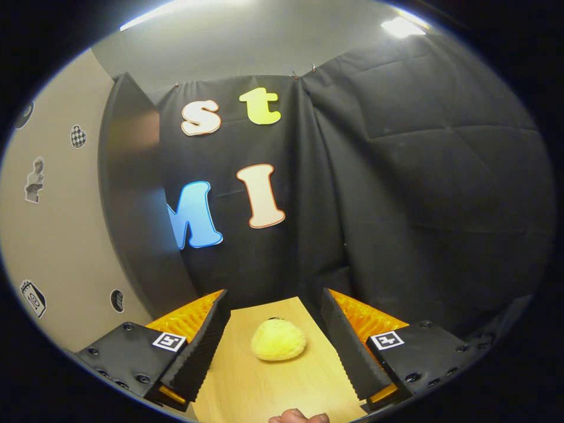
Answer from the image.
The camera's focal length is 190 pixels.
If you stretched a string from pixel (410, 103) straight to pixel (308, 255), how long would it be? Use a full sentence. Going straight from pixel (410, 103) to pixel (308, 255) covers 343mm.
At what distance from the camera does pixel (241, 166) appear? Use a full sentence. Looking through the camera, pixel (241, 166) is about 310mm away.
Between pixel (375, 93) and pixel (177, 113), which is at greater depth? Use a full sentence. Of pixel (375, 93) and pixel (177, 113), the one sitting further away is pixel (177, 113).
Let me know the depth of pixel (308, 255). Use a full sentence. The camera is separated from pixel (308, 255) by 340mm.
Estimate the distance between the camera and pixel (231, 120). Use a full sentence. Pixel (231, 120) has a depth from the camera of 301mm.
Let me know the depth of pixel (410, 103). Use a full sentence. The depth at pixel (410, 103) is 179mm.
Give the depth of pixel (404, 130) relative to the camera. Use a full sentence. Pixel (404, 130) lies at roughly 203mm from the camera.
